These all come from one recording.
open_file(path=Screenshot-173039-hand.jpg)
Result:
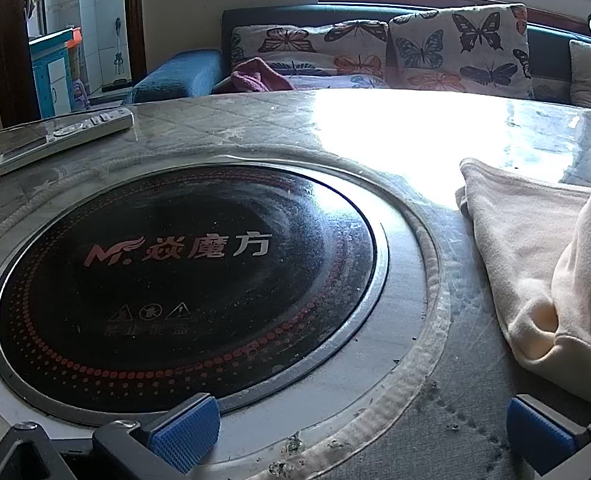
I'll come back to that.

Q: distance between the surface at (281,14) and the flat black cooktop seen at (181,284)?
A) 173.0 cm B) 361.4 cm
A)
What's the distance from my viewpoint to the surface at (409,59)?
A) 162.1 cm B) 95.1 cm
A)
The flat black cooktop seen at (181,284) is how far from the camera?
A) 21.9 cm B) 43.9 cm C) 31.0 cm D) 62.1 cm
A)
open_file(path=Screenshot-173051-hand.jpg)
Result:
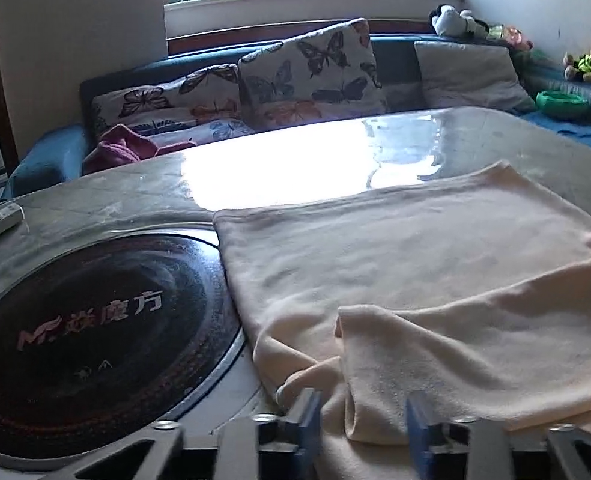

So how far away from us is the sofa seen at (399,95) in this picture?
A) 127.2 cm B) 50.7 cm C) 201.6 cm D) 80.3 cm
C)
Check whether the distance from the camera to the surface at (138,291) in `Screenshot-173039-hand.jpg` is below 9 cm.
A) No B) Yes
A)
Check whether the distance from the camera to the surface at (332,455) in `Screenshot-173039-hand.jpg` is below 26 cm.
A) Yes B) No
A)
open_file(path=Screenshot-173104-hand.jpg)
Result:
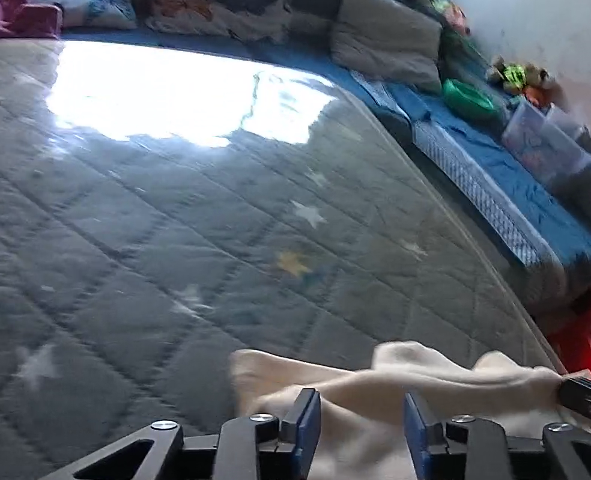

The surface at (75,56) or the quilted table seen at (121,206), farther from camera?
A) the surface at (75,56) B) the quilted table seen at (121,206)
A)
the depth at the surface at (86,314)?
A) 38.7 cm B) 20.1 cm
B)
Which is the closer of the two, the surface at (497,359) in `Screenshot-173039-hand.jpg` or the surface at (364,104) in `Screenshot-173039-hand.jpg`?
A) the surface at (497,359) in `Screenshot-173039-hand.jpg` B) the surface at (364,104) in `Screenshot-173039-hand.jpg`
A)
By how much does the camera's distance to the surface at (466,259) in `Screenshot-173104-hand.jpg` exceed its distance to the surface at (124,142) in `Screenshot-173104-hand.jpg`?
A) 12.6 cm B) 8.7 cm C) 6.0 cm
C)
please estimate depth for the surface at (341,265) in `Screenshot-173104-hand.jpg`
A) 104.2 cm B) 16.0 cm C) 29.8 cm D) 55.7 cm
C)
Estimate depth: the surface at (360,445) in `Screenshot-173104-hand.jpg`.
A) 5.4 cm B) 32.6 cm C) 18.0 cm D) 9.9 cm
C)
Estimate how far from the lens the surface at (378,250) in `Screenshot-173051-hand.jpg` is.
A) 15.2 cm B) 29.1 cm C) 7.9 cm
B)
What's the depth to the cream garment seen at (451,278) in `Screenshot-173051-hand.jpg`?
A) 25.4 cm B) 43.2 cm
A)
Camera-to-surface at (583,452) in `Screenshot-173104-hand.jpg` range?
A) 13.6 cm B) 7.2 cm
B)
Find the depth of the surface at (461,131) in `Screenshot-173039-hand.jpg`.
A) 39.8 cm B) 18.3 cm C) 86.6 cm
A)
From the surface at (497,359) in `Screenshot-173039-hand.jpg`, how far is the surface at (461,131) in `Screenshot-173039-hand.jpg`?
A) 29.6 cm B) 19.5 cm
A)
